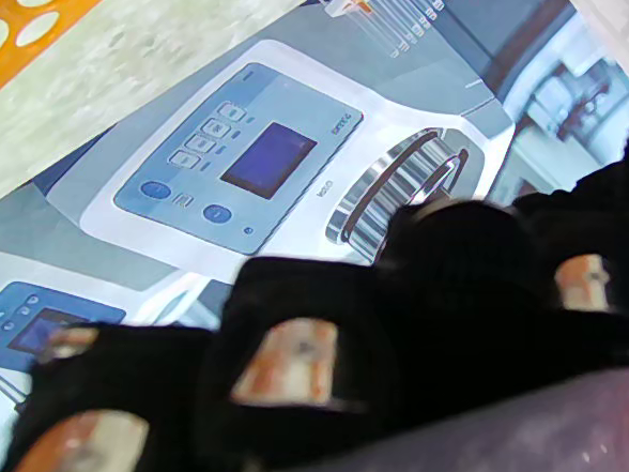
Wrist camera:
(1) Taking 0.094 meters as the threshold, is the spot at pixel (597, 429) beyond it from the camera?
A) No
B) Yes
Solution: A) No
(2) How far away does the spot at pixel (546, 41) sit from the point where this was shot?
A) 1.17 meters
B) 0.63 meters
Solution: A) 1.17 meters
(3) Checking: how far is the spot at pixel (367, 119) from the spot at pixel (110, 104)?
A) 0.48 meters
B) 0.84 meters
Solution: A) 0.48 meters
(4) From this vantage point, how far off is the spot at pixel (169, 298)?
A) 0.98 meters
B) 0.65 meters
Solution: B) 0.65 meters
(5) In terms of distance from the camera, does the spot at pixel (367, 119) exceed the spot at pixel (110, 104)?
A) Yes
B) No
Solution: A) Yes
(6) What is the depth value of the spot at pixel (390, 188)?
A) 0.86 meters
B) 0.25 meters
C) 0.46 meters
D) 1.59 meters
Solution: A) 0.86 meters
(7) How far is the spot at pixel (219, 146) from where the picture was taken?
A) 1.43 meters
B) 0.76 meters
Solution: B) 0.76 meters
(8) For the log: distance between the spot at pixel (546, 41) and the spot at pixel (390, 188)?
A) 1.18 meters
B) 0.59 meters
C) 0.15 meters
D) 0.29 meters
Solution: B) 0.59 meters
